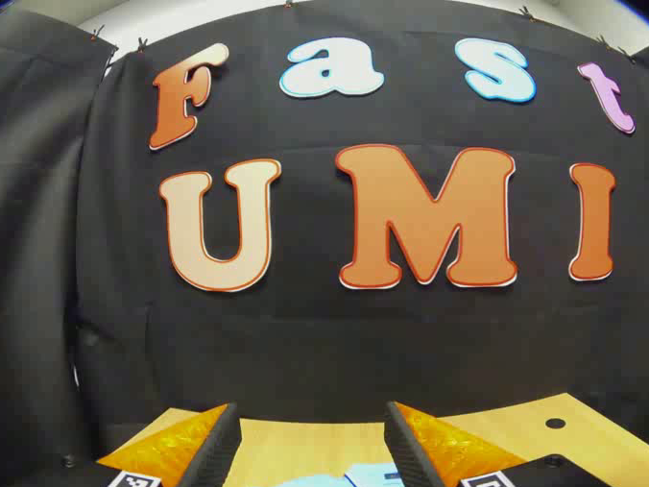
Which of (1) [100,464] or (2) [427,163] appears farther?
(2) [427,163]

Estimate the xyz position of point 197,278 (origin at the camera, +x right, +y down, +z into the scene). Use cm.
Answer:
(-29.3, 8.5, 66.0)

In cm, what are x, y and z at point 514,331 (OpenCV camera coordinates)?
(40.3, 19.7, 53.4)

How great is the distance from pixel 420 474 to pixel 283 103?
0.73 meters

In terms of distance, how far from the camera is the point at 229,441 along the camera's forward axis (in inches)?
4.30

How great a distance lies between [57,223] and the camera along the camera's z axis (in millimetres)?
538

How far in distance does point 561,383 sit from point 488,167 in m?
0.61

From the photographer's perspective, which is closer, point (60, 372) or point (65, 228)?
point (60, 372)

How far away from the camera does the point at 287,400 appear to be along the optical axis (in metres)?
0.62

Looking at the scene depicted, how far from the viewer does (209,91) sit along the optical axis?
0.66 metres

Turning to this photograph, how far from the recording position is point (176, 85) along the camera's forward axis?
0.69m

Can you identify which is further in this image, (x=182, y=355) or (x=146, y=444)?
(x=182, y=355)

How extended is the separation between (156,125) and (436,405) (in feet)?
3.54

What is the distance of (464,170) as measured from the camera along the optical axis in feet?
1.75

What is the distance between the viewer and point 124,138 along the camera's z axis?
27.41 inches

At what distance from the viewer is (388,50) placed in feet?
1.87

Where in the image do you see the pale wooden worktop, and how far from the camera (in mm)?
(276, 461), 471 mm

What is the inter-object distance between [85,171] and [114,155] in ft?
0.33
